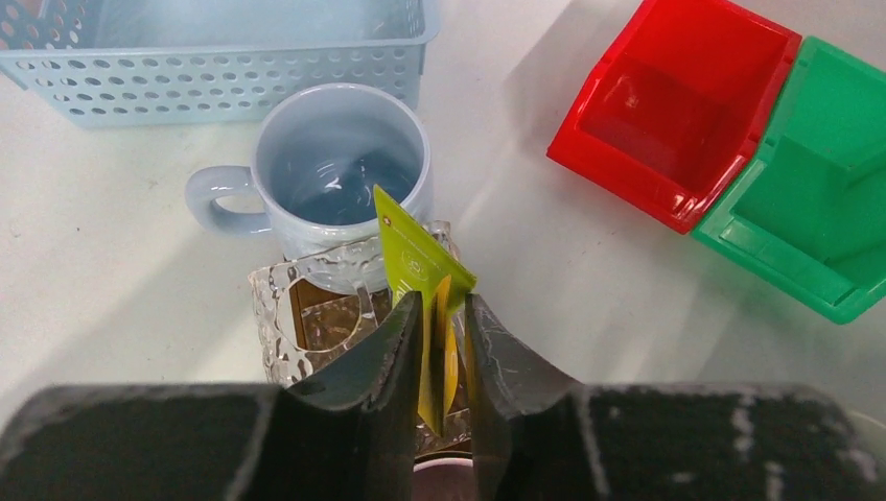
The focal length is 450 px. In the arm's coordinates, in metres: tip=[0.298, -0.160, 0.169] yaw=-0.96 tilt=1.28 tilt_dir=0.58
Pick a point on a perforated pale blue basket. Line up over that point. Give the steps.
Perforated pale blue basket: pixel (131, 62)
Going straight down, the gripper lands at: (441, 308)
Offset right in the image ≈ -0.195 m
Offset up in the image ≈ 0.188 m
Image right, in the arm's axes = (cos(yaw), sin(yaw)) = (cos(-0.96), sin(-0.96)) = (0.574, -0.819)
Image up, in the arm's axes = (-sin(yaw), cos(yaw)) = (0.819, 0.574)
Move = offset right × image right + offset up × image up = -0.195 × (0.574, -0.819) + 0.188 × (0.819, 0.574) = (0.042, 0.268) m
Goal = tip + move = (0.298, -0.160) + (0.042, 0.268) = (0.340, 0.108) m
Length of the move = √(0.042² + 0.268²) = 0.271 m
Already lined up (within 0.02 m)? 0.271 ≥ 0.02, so no
